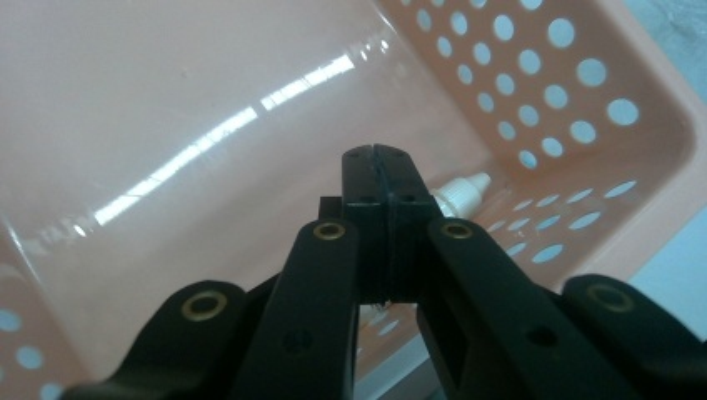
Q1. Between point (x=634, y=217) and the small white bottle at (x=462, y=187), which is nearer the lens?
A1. point (x=634, y=217)

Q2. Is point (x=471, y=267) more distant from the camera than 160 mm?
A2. no

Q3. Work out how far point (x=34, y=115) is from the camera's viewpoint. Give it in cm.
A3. 15.3 cm

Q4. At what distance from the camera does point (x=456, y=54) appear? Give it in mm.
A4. 153 mm

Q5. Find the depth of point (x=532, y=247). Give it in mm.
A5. 107 mm

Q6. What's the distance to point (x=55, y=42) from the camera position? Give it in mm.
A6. 159 mm

